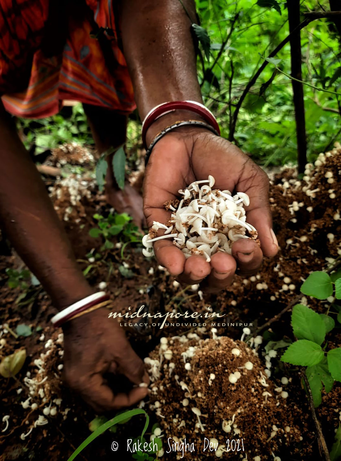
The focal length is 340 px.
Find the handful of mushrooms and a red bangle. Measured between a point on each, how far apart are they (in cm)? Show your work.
Handful of mushrooms: pixel (203, 221), depth ≈ 29.6 cm
Red bangle: pixel (174, 107), depth ≈ 32.4 cm
Offset across the image ≈ 11.1 cm
Depth offset = 32.4 − 29.6 = 2.8 cm
Total distance = √(offset across the image² + depth offset²) = √(11.1² + 2.8²) = 11.4 cm
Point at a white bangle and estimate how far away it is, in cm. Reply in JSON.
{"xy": [76, 307], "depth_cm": 34.3}
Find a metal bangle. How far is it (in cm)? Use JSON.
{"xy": [174, 127], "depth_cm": 31.5}
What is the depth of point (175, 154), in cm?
30.8
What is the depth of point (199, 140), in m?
0.304
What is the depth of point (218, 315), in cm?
36.2
